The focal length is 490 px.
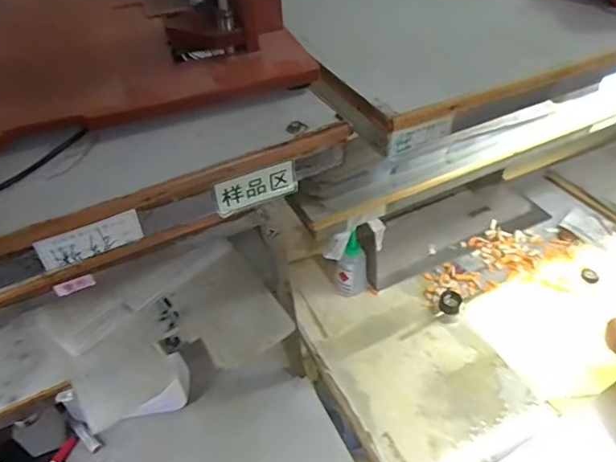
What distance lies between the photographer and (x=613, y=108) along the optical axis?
776 millimetres

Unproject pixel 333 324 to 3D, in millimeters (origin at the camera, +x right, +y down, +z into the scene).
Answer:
(48, 177, 931)

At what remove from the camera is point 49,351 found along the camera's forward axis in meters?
0.602

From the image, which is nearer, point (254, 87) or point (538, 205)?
point (254, 87)

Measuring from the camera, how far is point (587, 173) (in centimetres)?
122.5

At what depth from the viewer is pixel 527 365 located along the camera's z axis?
0.895 meters

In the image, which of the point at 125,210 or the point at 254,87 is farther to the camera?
the point at 254,87

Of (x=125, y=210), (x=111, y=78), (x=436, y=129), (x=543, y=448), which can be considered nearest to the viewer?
(x=125, y=210)

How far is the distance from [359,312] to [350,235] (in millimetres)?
168

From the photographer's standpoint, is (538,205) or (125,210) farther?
(538,205)

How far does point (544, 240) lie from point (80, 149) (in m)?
1.013

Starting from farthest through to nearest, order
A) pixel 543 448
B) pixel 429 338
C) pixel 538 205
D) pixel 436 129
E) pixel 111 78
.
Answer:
pixel 538 205, pixel 429 338, pixel 543 448, pixel 111 78, pixel 436 129

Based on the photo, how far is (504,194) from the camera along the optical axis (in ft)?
3.934

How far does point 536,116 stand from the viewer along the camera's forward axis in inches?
29.65

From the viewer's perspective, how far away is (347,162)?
2.003ft

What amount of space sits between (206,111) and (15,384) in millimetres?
465

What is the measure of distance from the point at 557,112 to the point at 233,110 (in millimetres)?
615

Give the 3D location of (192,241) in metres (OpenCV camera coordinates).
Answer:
(-0.129, 0.011, 0.542)

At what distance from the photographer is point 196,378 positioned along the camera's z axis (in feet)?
2.747

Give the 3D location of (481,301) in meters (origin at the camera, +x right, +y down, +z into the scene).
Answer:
(0.337, 0.137, 0.957)

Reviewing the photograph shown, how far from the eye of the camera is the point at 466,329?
91.7 cm

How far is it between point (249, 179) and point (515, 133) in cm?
56.9

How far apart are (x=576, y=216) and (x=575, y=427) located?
0.518 metres
